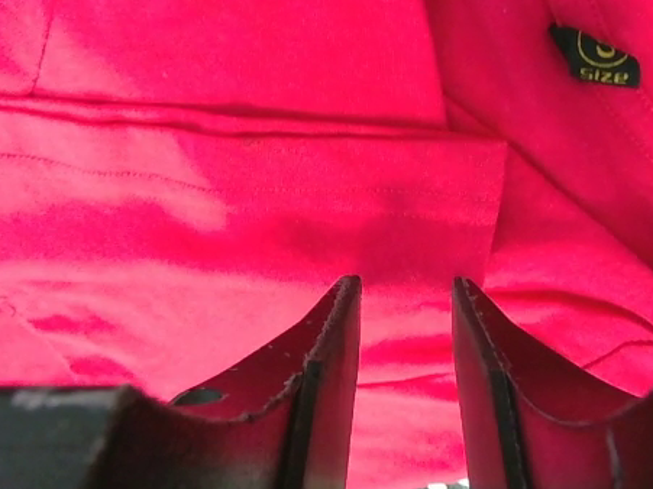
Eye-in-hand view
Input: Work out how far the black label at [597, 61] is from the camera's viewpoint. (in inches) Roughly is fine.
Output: 5 in
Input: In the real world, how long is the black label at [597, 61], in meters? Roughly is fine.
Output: 0.02 m
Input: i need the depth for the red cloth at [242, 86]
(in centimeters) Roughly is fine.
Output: 15 cm
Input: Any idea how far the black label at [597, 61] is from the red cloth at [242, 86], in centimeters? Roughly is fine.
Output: 9 cm
